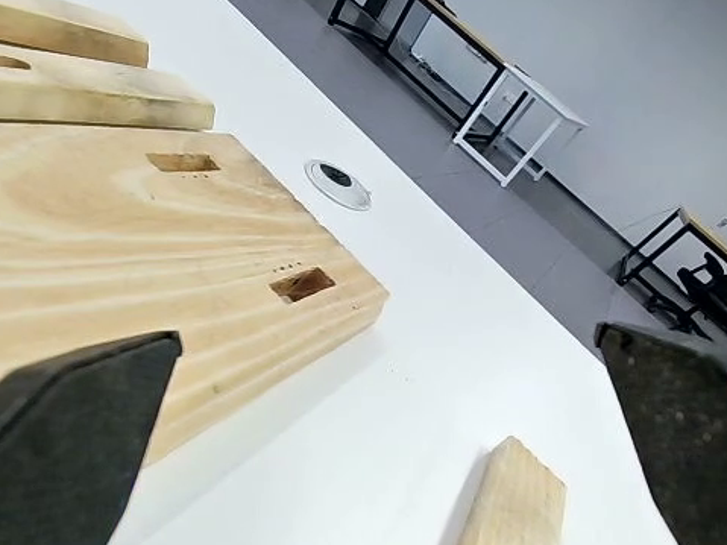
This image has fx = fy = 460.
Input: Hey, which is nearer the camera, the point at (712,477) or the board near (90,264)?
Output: point at (712,477)
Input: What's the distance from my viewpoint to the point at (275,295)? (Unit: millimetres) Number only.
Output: 198
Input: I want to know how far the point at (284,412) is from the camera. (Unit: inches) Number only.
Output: 7.7
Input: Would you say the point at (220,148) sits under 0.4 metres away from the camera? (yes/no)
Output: yes
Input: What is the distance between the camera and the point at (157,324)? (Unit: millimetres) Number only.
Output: 158
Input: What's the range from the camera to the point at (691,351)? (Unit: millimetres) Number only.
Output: 64
